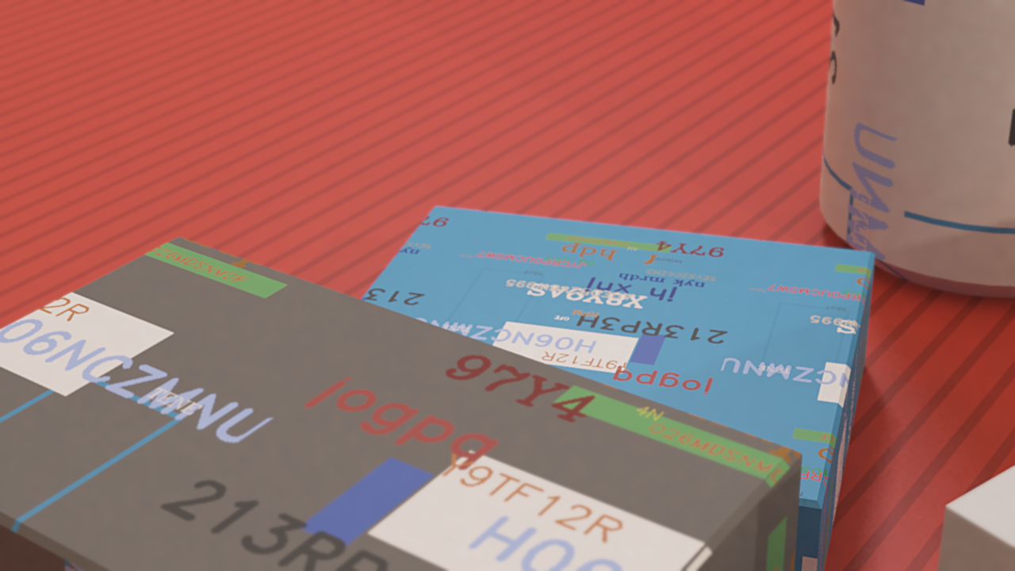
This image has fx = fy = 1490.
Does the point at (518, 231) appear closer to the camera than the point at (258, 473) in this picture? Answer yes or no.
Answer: no
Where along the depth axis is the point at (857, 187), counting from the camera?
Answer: around 31.6 centimeters
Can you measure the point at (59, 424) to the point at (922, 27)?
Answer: around 18.9 centimeters
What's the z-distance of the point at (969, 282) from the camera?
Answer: around 30.6 centimeters
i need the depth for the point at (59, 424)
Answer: around 16.8 centimeters
